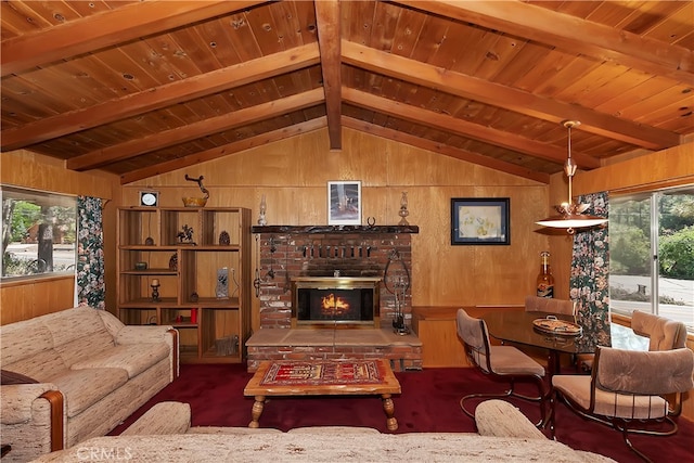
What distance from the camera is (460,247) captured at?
5094 millimetres

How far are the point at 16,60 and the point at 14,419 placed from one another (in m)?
2.04

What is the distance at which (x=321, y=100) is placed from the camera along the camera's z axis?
3.94m

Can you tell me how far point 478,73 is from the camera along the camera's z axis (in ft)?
9.25

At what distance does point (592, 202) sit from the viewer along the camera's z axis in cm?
393

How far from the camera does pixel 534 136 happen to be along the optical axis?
12.6ft

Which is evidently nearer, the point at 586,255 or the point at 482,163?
the point at 586,255

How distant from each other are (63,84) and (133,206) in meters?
2.52

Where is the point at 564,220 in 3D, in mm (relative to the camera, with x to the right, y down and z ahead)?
(1562, -78, 2748)

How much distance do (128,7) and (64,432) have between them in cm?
259

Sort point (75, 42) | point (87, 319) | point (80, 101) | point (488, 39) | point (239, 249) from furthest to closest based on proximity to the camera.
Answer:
point (239, 249)
point (87, 319)
point (80, 101)
point (488, 39)
point (75, 42)

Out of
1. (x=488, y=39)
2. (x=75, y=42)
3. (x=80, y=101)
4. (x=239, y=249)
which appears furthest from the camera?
(x=239, y=249)

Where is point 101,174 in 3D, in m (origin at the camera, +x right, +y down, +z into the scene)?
(-2.95, -0.69, 4.60)

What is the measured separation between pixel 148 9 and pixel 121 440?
2.00 m

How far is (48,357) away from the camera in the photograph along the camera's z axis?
3.10 metres

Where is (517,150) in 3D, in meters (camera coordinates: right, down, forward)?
(1.79, -0.85, 4.01)

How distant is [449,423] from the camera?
3.12 metres

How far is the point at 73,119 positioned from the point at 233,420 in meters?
2.72

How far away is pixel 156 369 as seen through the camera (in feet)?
12.1

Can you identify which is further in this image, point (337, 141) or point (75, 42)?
point (337, 141)

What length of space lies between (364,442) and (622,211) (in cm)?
397

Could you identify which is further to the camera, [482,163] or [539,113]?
[482,163]

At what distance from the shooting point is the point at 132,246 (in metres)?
4.63
